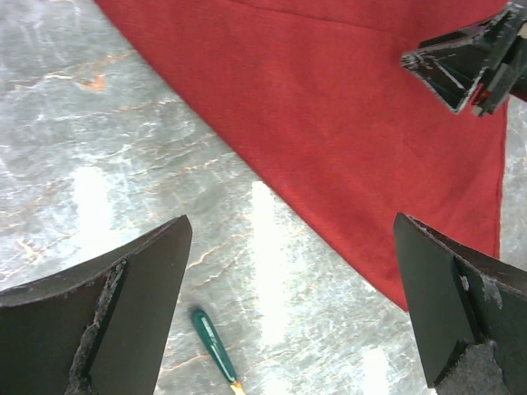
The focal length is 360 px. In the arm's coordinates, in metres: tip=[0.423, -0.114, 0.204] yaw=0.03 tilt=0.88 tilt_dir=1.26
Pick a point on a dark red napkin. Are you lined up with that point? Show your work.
Dark red napkin: pixel (283, 51)
Spot straight below the gripper: (216, 186)
Offset right in the image ≈ 0.065 m
Offset up in the image ≈ 0.127 m
Image right, in the arm's axes = (cos(yaw), sin(yaw)) = (cos(0.03), sin(0.03)) = (1.000, 0.030)
Image up, in the arm's axes = (-sin(yaw), cos(yaw)) = (-0.030, 1.000)
Move = offset right × image right + offset up × image up = 0.065 × (1.000, 0.030) + 0.127 × (-0.030, 1.000) = (0.061, 0.129) m
Goal = tip + move = (0.423, -0.114) + (0.061, 0.129) = (0.484, 0.015) m
Length of the move = √(0.061² + 0.129²) = 0.143 m
Lined up (within 0.02 m)? 0.143 ≥ 0.02, so no
